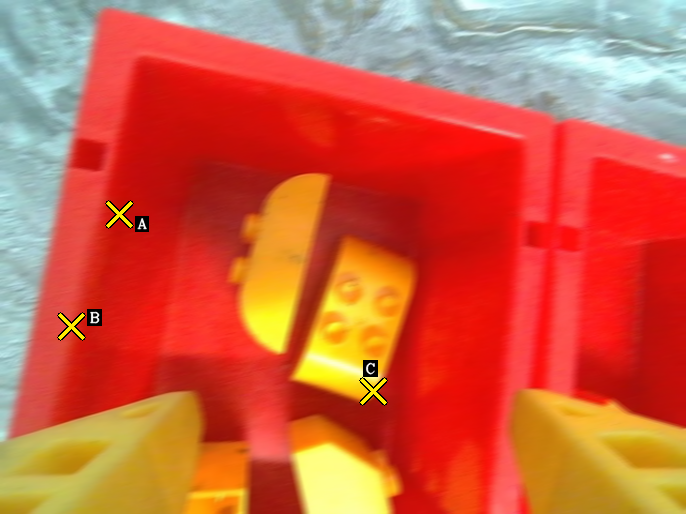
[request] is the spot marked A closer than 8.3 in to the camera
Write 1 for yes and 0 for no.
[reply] 1
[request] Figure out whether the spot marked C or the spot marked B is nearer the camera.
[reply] The spot marked B.
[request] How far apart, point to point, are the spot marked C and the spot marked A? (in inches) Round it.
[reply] 4 in.
